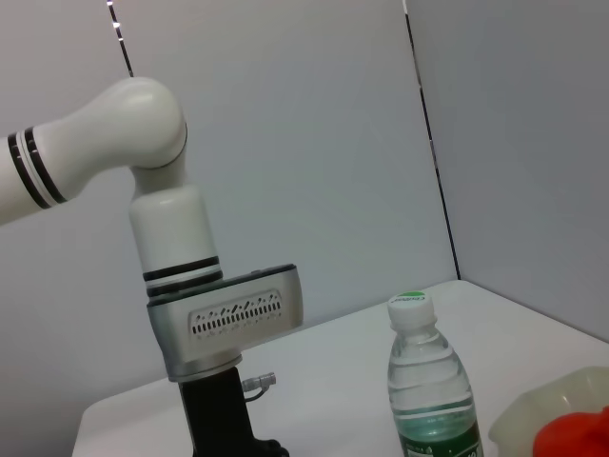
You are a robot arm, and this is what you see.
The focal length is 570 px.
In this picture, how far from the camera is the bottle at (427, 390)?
Depth: 40.9 cm.
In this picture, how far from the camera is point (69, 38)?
Depth: 73.3 cm.
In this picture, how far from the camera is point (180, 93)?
Depth: 77.9 cm.
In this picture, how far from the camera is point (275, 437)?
Depth: 61.5 cm.
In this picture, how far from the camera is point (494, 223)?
Depth: 78.1 cm.
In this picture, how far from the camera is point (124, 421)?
Depth: 73.6 cm.
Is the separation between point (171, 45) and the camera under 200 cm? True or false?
true
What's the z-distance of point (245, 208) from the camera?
Estimated at 82.9 cm.
